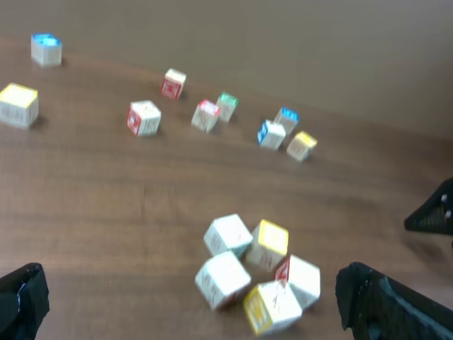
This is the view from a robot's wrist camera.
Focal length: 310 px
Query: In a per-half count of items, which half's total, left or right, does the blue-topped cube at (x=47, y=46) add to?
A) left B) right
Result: A)
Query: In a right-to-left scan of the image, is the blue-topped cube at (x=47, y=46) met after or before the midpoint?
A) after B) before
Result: A)
